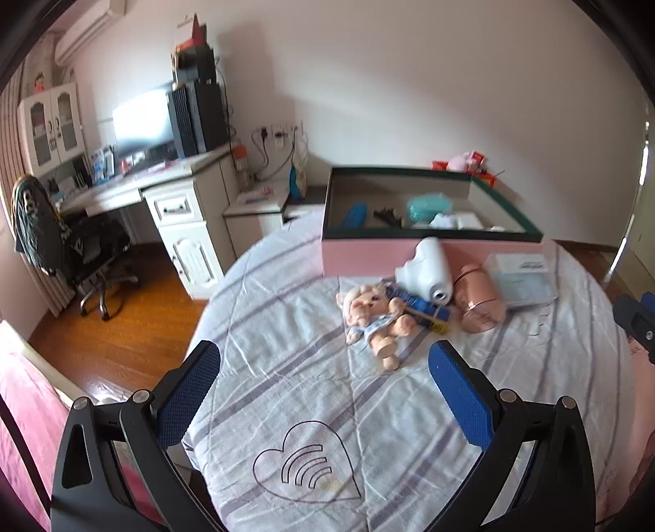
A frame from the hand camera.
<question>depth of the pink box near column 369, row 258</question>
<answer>The pink box near column 369, row 258 sits 10.3 inches from the camera.</answer>
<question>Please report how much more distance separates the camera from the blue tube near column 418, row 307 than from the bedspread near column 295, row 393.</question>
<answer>Relative to the camera, the blue tube near column 418, row 307 is deeper than the bedspread near column 295, row 393 by 1.8 inches.</answer>
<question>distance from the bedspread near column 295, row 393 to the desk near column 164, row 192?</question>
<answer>The vector from the bedspread near column 295, row 393 to the desk near column 164, row 192 has a length of 41.7 inches.</answer>
